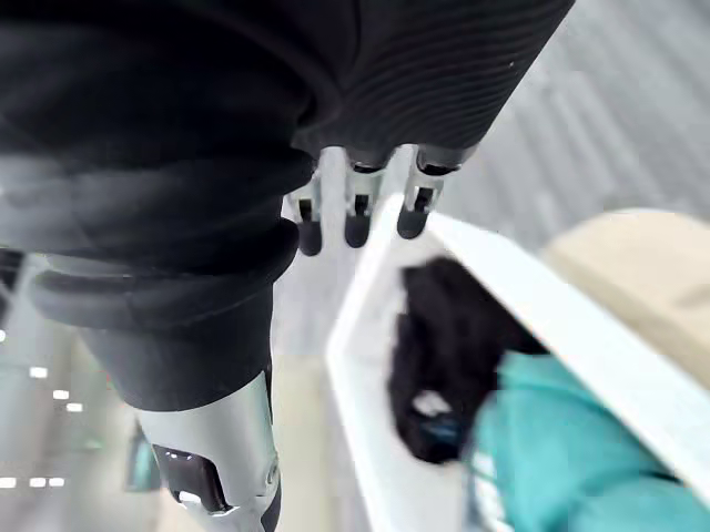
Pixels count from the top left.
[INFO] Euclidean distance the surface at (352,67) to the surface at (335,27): 0.4 inches
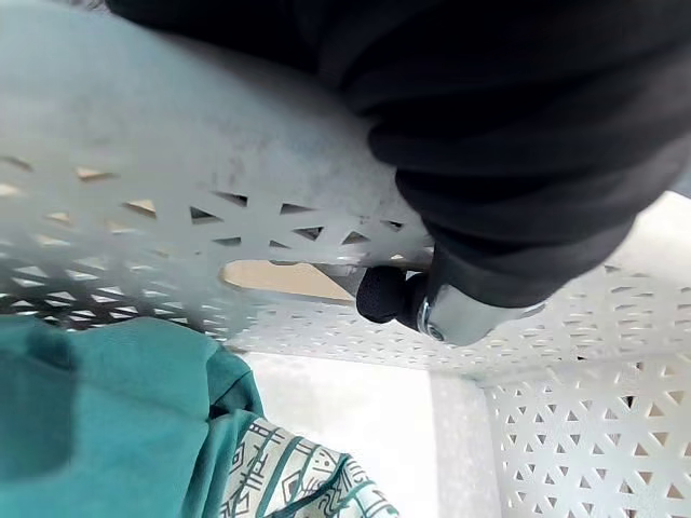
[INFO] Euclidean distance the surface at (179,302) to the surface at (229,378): 2.4 inches
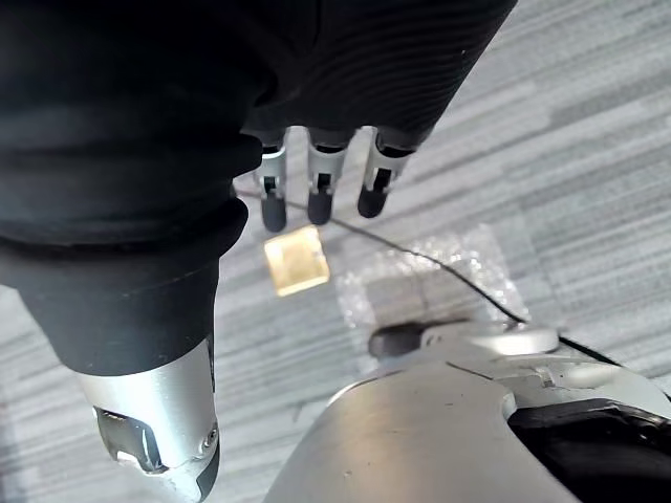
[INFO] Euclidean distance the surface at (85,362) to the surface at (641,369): 28.4 inches
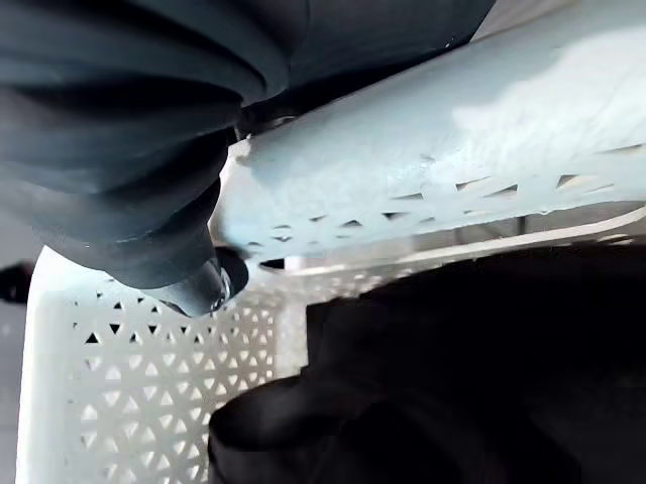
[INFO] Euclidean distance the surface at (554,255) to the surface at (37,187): 7.6 inches
